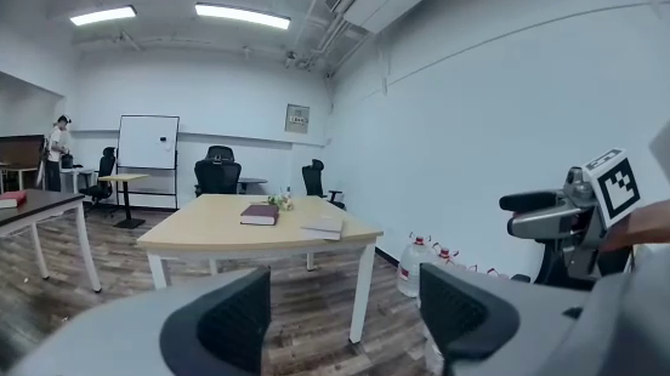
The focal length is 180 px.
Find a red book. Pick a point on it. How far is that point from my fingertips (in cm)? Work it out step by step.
Where the fingertips would meet: pixel (359, 261), depth ≈ 11.0 cm
Red book: pixel (259, 216), depth ≈ 76.8 cm
Ahead = object depth − fingertip depth = 76.8 − 11.0 = 65.8 cm
Right of the fingertips ≈ -40.2 cm
Down from the fingertips ≈ 12.3 cm
Total distance = √(ahead² + right² + down²) = √(65.8² + (-40.2)² + 12.3²) = 78.1 cm
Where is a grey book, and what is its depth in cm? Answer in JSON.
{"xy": [323, 223], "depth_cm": 77.5}
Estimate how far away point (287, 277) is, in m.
1.525
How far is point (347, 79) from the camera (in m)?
3.128
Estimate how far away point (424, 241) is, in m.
1.412
